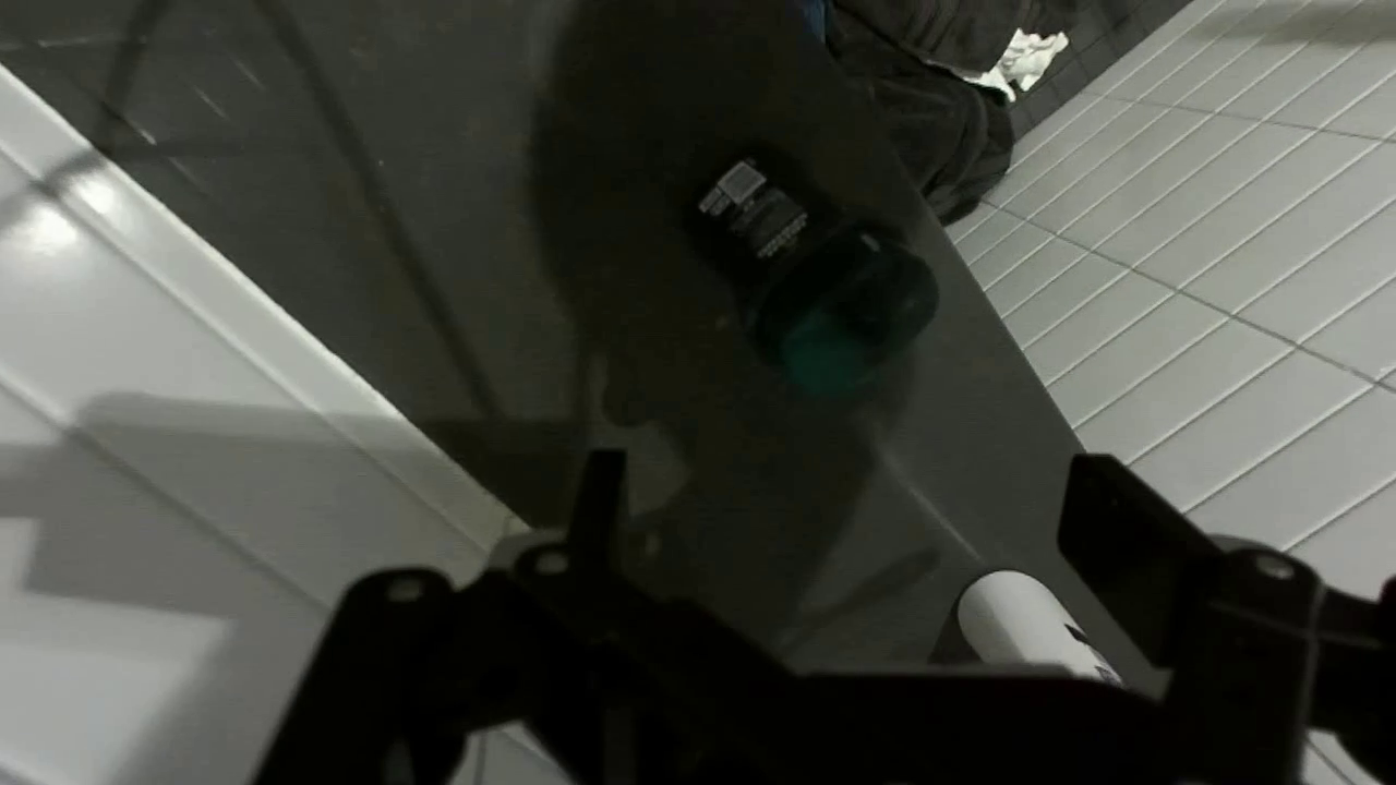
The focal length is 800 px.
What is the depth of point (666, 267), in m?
0.31
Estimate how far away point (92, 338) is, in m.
0.22
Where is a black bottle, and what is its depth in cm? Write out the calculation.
Pixel: (835, 290)
Opposite edges: (743, 329), (852, 220)
Size in the image = sqrt((852 - 743)**2 + (329 - 220)**2) = 154 px
Real size ~ 3.7 cm
Depth = focal length * real size / size in the image = 800 * 3.7 / 154 = 19.2 cm
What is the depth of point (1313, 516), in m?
0.59
